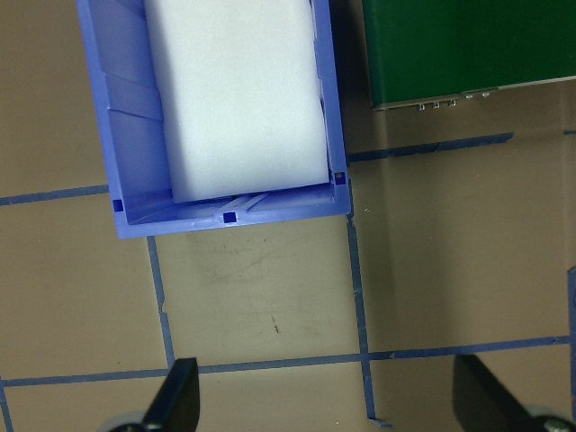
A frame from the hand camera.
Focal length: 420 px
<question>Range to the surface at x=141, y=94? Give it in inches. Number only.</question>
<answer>15.8</answer>
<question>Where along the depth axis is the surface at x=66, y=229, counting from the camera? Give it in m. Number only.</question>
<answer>0.508</answer>
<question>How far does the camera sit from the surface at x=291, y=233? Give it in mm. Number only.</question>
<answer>482</answer>
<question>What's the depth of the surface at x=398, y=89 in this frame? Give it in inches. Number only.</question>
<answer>15.1</answer>
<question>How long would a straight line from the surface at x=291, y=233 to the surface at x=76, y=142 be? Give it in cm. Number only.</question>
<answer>27.5</answer>
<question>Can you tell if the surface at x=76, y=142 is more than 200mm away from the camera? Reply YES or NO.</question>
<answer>YES</answer>
